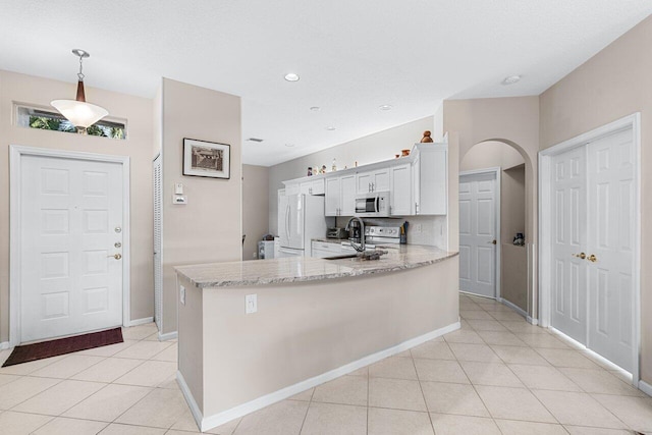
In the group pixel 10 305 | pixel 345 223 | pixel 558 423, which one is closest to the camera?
pixel 558 423

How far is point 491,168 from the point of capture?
4.91 m

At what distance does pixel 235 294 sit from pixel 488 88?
3474 mm

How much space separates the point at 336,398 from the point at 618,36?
3.64m

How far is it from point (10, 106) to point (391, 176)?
446 centimetres

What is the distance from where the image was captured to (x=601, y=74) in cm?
274

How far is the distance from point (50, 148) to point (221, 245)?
2.05m

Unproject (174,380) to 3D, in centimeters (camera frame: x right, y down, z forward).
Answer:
(-120, 130, 246)

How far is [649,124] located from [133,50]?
4211mm

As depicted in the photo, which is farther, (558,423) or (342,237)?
(342,237)

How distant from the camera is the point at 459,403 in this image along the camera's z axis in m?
2.14

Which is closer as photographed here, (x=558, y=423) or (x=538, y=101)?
(x=558, y=423)

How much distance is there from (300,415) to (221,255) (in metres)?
2.16

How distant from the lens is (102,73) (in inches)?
125

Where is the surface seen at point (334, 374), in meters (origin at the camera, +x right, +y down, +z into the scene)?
(0.07, 1.25, 2.45)

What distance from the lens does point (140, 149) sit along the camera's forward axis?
3.79 metres

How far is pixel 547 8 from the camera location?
7.20ft

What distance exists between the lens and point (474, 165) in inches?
202

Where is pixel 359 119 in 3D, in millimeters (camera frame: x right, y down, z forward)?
(500, -1476, 4652)

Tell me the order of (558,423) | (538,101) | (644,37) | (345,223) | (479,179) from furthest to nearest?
1. (345,223)
2. (479,179)
3. (538,101)
4. (644,37)
5. (558,423)

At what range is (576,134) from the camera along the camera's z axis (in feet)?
10.1

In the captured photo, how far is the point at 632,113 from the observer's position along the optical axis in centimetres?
243

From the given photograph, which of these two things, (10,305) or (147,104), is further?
(147,104)
